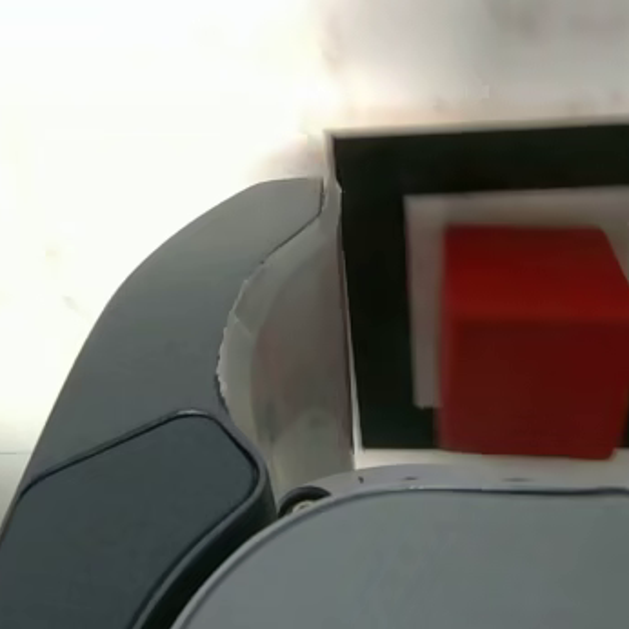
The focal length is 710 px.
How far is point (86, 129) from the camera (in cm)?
17.8
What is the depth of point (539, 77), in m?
0.161
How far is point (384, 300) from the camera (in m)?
0.196
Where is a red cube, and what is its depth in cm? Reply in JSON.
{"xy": [544, 324], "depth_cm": 14.9}
